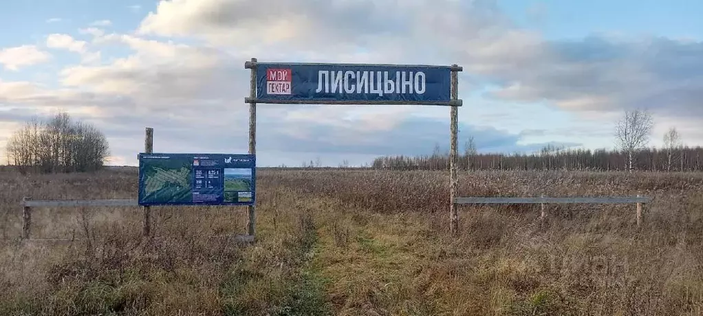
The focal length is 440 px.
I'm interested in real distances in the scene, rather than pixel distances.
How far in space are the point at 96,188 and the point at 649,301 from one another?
2824cm

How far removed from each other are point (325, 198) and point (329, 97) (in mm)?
8494

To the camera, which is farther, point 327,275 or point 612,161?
point 612,161

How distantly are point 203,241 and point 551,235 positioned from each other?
21.8 feet

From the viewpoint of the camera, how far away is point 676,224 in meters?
10.9

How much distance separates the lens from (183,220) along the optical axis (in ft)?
33.8

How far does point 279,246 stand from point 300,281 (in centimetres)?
195

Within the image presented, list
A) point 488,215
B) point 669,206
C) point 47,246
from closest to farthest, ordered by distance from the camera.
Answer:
point 47,246, point 488,215, point 669,206

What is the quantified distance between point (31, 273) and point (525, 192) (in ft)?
41.9

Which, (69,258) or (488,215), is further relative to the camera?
(488,215)

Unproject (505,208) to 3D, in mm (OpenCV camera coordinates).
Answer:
(4246, 1396, 12281)

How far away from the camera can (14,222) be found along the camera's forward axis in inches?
457

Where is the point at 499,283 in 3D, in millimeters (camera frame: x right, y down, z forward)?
(1960, 1660, 5879)

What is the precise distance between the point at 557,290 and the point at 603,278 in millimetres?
761

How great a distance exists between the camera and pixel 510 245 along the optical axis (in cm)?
803

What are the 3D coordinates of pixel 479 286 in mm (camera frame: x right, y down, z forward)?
(1712, 1721, 5934)

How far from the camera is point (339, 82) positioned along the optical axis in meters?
9.57

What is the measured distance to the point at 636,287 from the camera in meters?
5.45

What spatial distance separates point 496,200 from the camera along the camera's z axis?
1005cm

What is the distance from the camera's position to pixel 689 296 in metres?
5.67

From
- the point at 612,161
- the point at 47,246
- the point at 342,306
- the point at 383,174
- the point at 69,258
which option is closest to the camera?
the point at 342,306

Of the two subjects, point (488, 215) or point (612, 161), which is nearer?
point (488, 215)

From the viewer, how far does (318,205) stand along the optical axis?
49.0 feet
